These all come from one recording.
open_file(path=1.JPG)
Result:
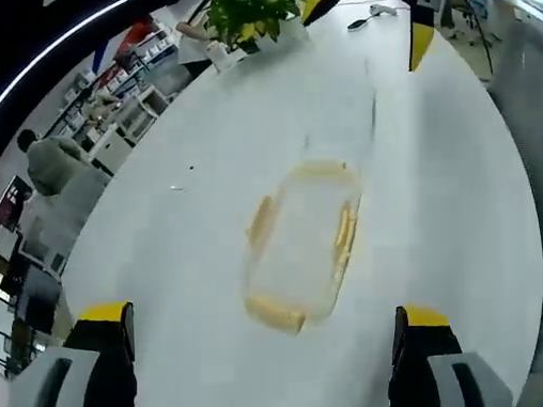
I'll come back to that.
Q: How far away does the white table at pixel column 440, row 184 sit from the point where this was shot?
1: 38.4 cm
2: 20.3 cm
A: 2
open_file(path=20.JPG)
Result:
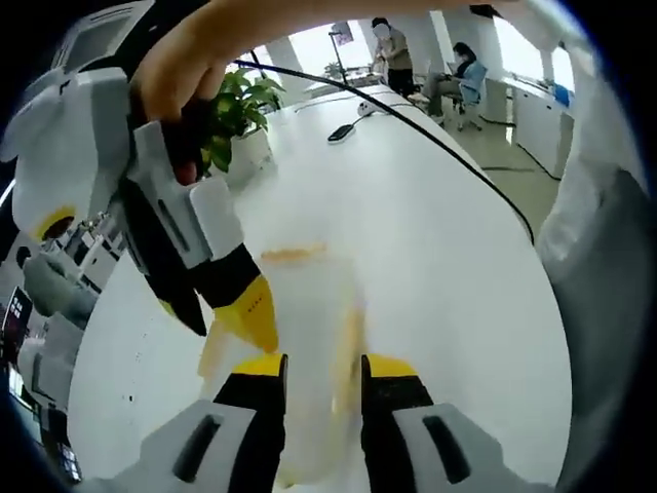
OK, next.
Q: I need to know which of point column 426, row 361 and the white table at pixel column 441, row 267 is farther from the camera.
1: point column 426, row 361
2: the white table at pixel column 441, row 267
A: 2
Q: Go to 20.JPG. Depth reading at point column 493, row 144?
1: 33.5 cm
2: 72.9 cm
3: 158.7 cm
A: 3
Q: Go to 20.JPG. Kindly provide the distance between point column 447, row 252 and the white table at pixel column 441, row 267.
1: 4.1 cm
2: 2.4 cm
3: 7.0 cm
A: 2
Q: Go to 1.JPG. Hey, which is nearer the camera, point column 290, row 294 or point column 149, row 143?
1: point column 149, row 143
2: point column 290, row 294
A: 2
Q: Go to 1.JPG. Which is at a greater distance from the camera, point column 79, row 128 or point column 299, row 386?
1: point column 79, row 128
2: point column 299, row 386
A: 1
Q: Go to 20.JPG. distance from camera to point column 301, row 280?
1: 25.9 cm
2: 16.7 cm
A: 1
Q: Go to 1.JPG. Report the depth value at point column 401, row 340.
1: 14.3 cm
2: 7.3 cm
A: 2
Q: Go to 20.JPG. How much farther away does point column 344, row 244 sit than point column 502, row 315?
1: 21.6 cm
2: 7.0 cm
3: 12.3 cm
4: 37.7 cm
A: 3
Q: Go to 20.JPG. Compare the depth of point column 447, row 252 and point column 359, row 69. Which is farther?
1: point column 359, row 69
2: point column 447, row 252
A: 1
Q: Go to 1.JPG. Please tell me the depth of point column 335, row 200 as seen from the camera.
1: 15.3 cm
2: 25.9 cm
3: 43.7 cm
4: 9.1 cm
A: 2
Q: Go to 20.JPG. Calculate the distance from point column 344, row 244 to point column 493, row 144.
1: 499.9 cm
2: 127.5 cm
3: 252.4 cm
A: 3
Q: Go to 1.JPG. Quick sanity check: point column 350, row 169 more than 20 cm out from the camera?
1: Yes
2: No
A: 1
